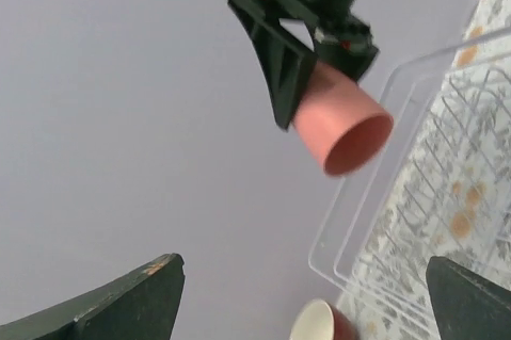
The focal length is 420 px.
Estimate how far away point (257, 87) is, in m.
0.603
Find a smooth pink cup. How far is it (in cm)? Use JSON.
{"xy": [344, 127], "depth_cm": 34.3}
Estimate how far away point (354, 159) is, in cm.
38.4
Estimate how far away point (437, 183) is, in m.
0.586
